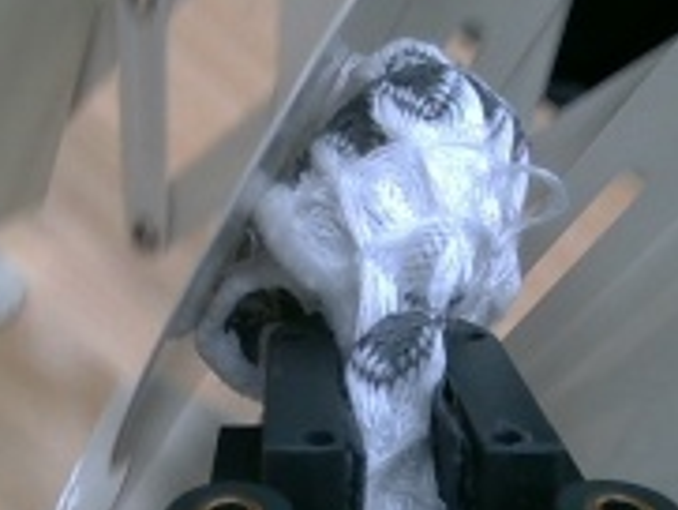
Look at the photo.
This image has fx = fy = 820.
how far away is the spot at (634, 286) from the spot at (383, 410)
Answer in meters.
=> 0.102
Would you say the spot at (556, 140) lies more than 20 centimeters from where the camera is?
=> No.
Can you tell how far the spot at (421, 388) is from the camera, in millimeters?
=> 89
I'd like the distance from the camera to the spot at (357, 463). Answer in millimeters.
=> 79
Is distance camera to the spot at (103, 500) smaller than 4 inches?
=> No.
